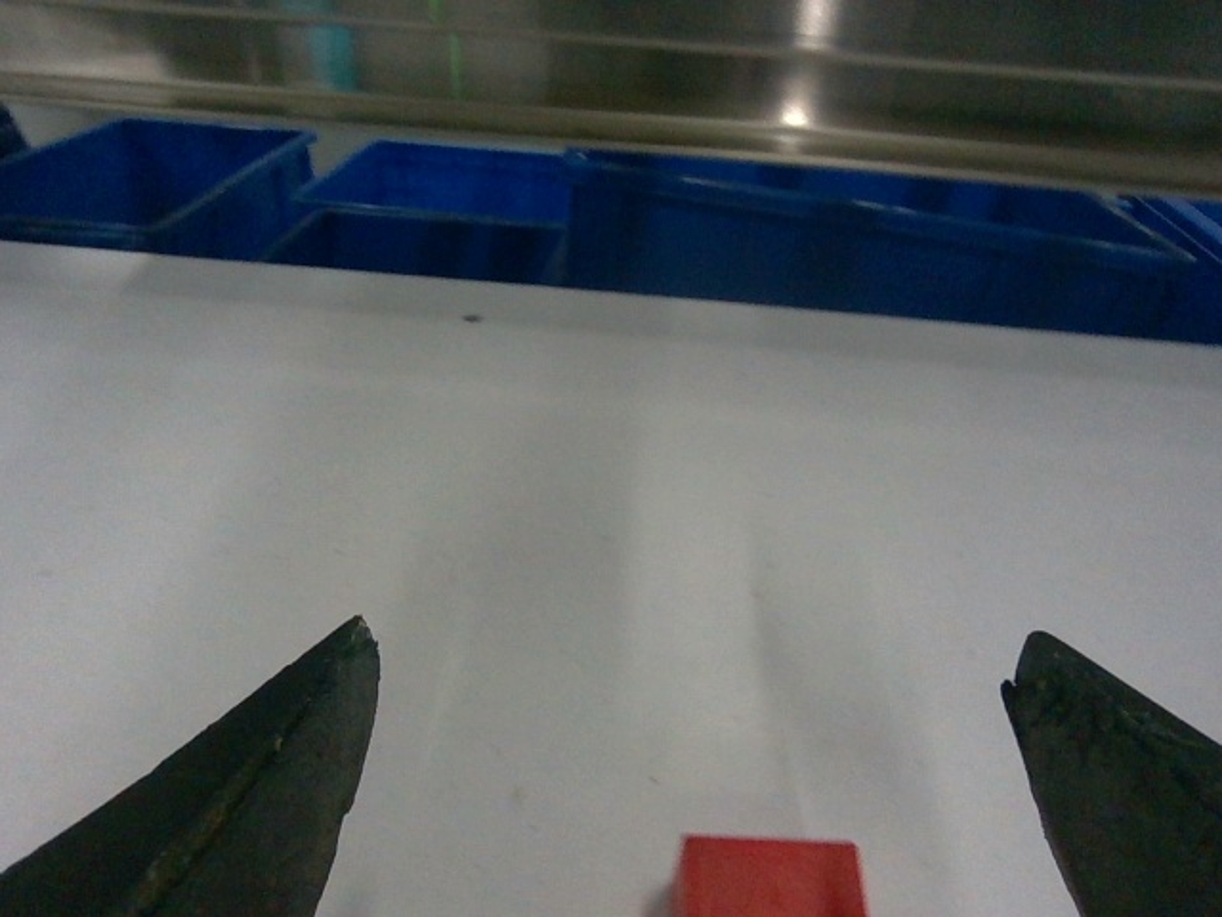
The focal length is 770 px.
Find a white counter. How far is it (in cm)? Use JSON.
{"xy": [611, 495], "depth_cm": 26.3}
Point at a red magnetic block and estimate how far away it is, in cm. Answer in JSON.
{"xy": [768, 875], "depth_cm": 13.8}
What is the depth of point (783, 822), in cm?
18.8
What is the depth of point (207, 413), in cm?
28.3
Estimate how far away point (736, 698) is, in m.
0.21
